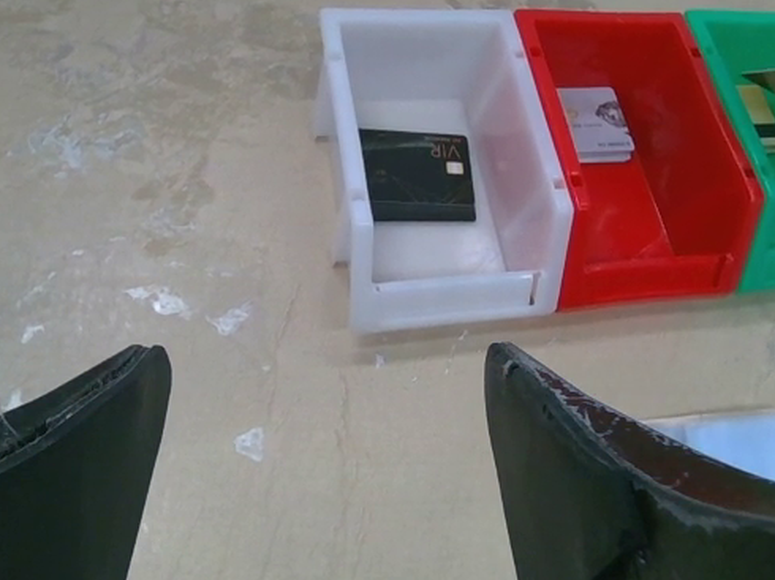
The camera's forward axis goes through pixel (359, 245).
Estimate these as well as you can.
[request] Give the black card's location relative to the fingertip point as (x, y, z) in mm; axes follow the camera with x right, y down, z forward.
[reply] (45, -78, 294)
